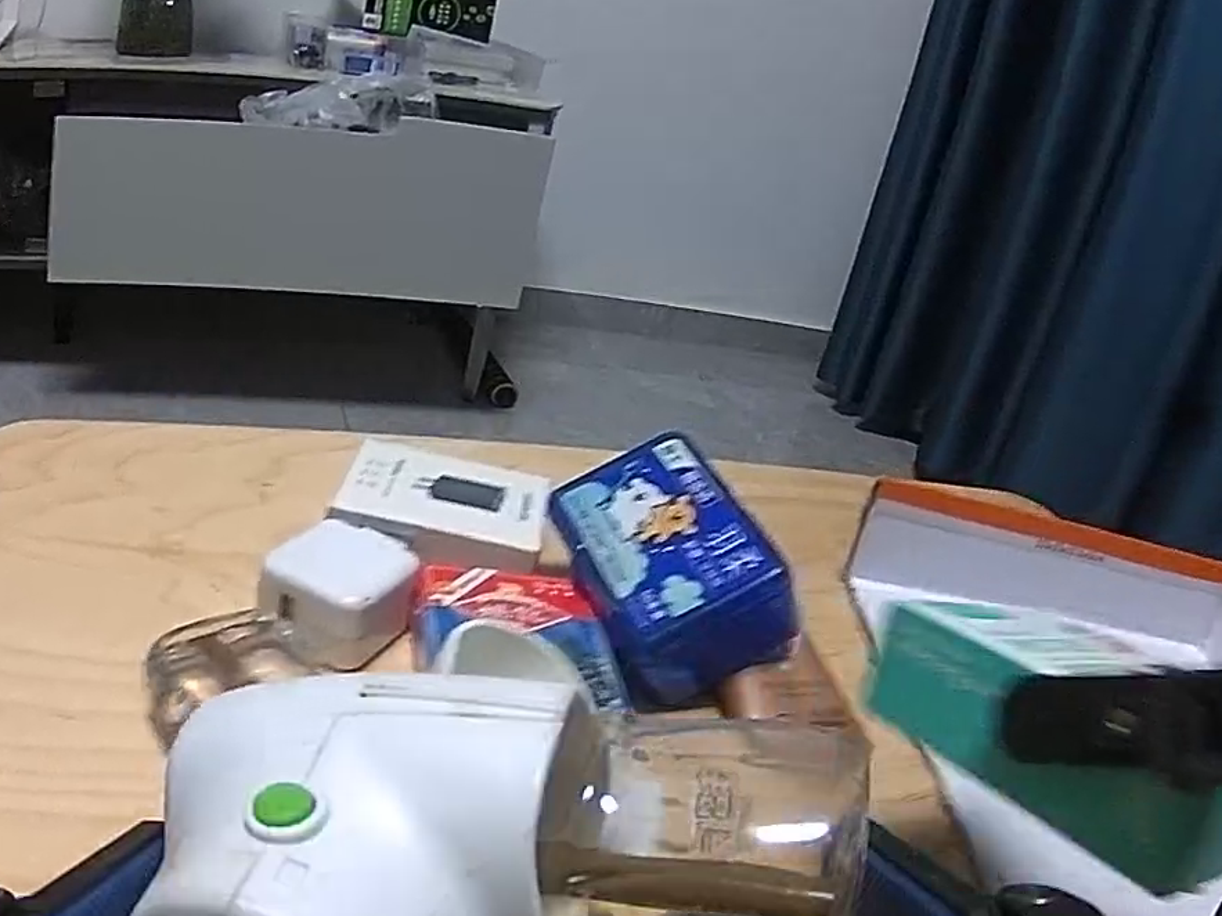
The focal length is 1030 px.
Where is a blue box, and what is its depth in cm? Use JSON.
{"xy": [670, 581], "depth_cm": 33.3}
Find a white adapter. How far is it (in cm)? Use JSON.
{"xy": [331, 585], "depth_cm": 31.9}
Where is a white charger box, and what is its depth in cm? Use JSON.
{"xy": [444, 497], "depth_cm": 38.2}
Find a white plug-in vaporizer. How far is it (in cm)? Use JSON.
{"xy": [361, 869], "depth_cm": 11.2}
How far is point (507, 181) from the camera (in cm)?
120.3
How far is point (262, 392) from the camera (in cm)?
137.4
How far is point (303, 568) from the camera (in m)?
0.32
